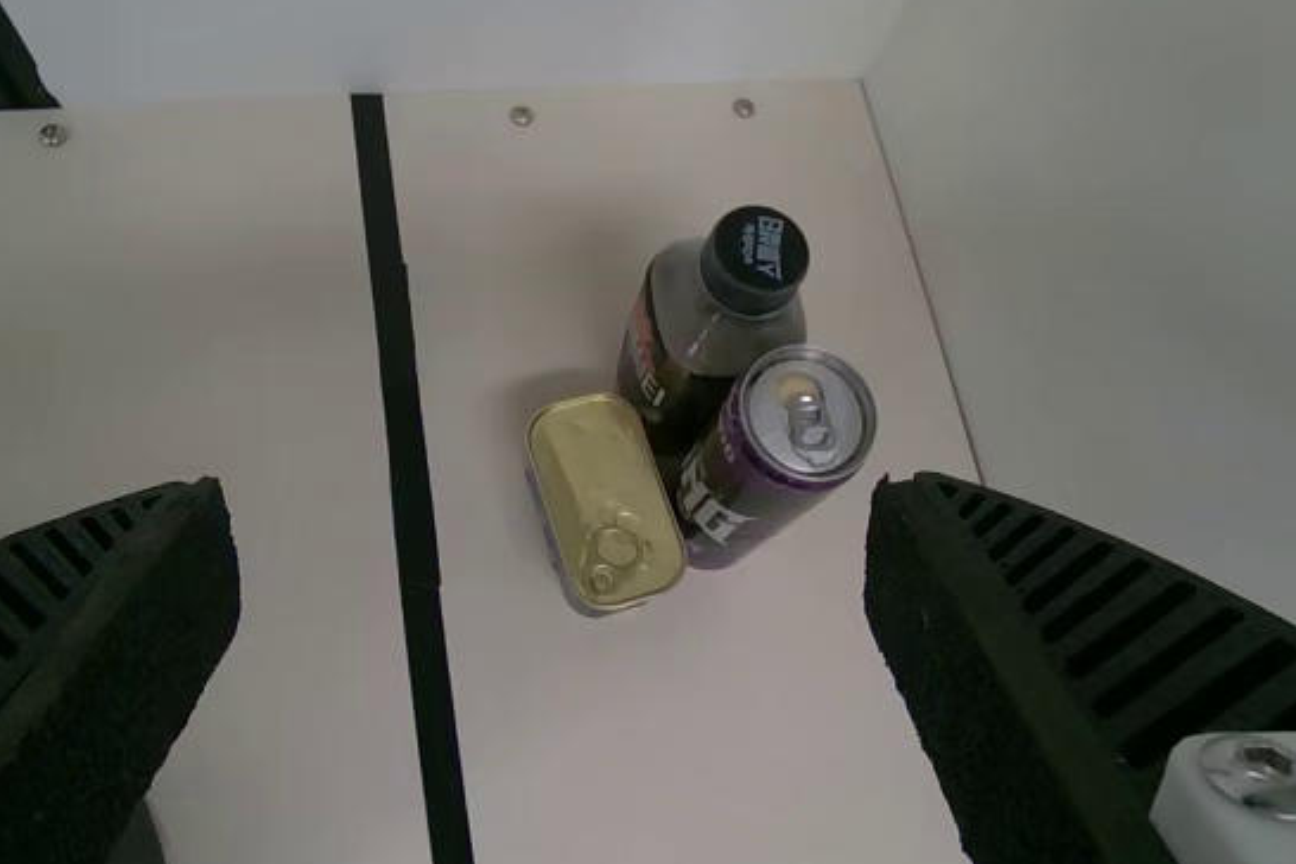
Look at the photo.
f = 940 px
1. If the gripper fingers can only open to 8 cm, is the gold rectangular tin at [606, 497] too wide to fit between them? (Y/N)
N
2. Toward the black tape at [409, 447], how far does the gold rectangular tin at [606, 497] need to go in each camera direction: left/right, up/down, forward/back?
10.1 cm left, 2.3 cm up and 4.2 cm forward
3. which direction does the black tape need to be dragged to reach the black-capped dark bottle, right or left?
right
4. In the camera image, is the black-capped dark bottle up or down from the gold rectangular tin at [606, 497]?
up
